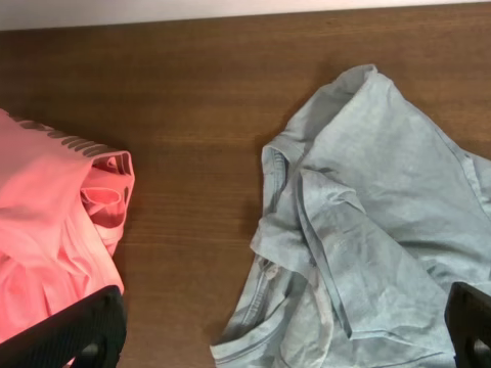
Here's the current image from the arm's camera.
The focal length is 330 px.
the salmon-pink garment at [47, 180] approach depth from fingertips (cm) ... 18.9
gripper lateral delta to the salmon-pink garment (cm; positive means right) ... -21.0
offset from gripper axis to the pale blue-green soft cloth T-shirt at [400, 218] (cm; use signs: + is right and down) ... [9.8, 8.1]
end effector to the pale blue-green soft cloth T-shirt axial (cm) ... 17.7
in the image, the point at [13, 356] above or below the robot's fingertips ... below
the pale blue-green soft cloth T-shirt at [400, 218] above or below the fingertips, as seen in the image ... above
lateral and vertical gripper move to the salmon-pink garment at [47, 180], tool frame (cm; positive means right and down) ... [-21.0, 5.1]
